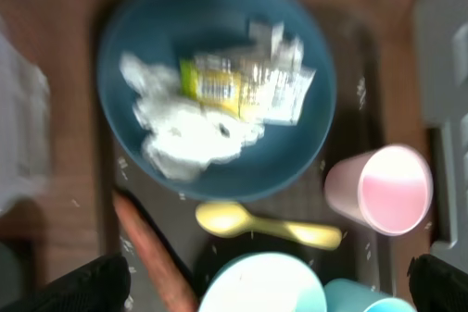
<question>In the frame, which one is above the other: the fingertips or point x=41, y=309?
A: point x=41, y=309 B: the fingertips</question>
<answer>B</answer>
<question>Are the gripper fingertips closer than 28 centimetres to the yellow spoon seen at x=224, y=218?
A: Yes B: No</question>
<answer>A</answer>
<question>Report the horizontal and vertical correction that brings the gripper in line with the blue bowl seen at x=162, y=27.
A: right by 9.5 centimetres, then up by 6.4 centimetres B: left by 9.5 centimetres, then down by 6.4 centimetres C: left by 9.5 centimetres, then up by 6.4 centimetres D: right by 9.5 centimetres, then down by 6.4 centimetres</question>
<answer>C</answer>
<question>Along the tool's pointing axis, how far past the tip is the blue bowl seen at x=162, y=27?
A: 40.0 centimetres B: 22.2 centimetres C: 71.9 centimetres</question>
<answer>B</answer>
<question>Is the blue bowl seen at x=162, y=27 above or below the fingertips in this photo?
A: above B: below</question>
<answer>A</answer>
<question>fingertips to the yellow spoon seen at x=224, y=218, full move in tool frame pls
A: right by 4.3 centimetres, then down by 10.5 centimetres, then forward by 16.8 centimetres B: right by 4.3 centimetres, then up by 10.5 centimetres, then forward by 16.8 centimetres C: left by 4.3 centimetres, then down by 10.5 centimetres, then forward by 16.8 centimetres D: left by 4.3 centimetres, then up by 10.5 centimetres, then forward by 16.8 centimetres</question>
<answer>C</answer>
